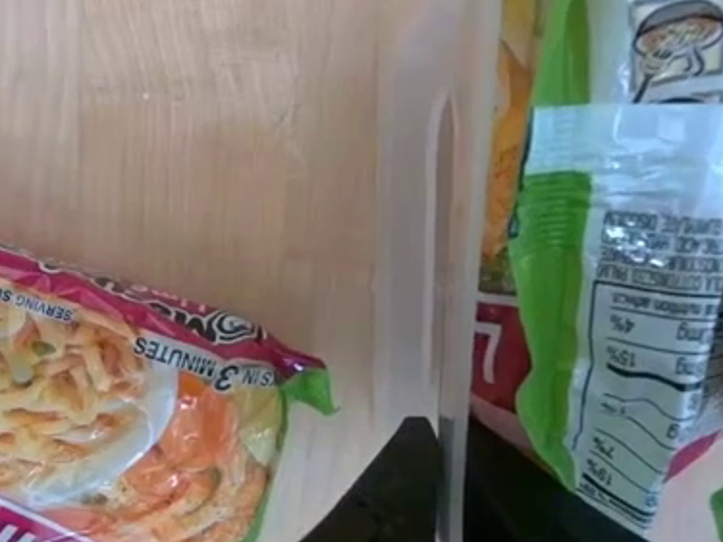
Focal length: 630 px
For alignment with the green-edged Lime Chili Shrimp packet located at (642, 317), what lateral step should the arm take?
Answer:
2.5 cm to the right.
